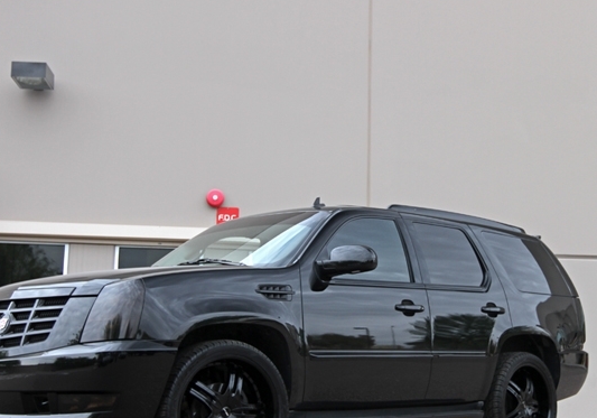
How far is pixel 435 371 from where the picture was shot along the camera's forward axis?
6.70 meters

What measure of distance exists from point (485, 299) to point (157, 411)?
3007 mm

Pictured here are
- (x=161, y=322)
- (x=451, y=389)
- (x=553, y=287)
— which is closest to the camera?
(x=161, y=322)

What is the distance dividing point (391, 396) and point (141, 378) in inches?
76.4

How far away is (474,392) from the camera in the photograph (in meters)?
7.08

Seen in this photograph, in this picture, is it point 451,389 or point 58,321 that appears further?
point 451,389

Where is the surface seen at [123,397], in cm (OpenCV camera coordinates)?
(-92, 99, 518)

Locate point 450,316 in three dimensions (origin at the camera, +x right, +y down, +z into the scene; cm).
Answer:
(108, 77, 693)

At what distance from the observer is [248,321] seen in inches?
224

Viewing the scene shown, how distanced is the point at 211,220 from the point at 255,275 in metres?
7.65

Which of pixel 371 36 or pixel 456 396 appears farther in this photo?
pixel 371 36

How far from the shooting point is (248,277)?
5.84m

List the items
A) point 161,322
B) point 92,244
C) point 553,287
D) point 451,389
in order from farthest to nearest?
point 92,244 > point 553,287 > point 451,389 > point 161,322

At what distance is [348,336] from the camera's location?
20.3 ft

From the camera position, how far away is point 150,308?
5317 millimetres

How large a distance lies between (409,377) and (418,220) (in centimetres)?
128

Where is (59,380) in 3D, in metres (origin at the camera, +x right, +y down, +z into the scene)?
(-1.26, 0.90, 5.20)

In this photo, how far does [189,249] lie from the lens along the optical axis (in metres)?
6.97

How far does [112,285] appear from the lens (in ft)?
17.7

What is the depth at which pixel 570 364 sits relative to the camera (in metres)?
8.07

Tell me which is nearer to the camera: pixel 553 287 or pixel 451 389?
pixel 451 389

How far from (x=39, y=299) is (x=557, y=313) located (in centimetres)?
439

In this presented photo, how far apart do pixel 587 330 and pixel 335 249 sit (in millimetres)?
9289
